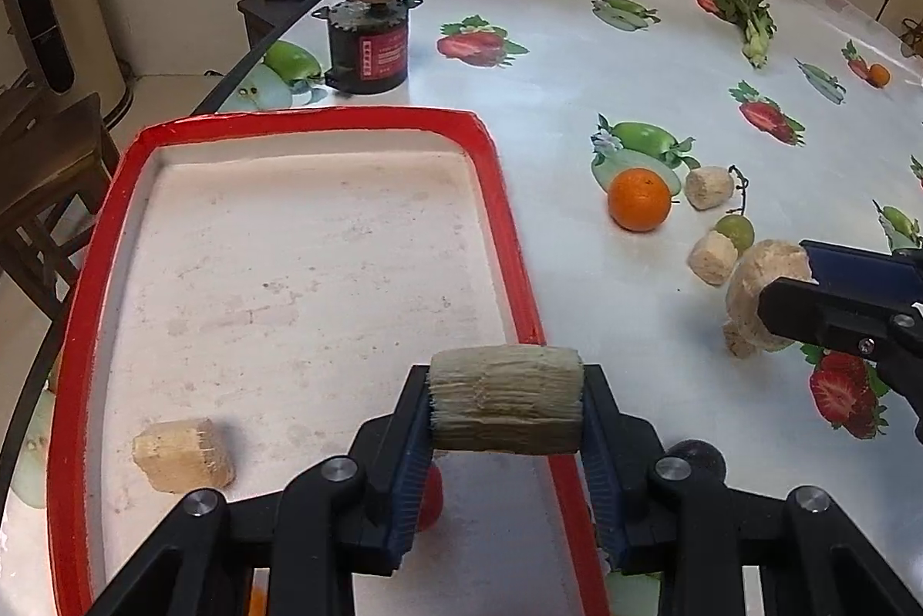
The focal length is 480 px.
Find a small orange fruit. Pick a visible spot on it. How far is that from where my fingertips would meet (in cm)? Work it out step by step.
Where the fingertips would meet: pixel (504, 381), depth ≈ 13.1 cm
Small orange fruit: pixel (637, 191), depth ≈ 25.0 cm
Ahead = object depth - fingertip depth = 25.0 - 13.1 = 11.9 cm
Right of the fingertips ≈ 7.2 cm
Down from the fingertips ≈ -7.0 cm
Straight-line distance = sqrt(ahead^2 + right^2 + down^2) = sqrt(11.9^2 + 7.2^2 + (-7.0)^2) = 15.6 cm
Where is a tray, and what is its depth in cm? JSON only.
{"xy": [273, 268], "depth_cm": 21.0}
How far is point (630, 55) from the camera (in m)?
0.398
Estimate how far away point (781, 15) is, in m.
0.520
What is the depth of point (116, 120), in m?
1.338
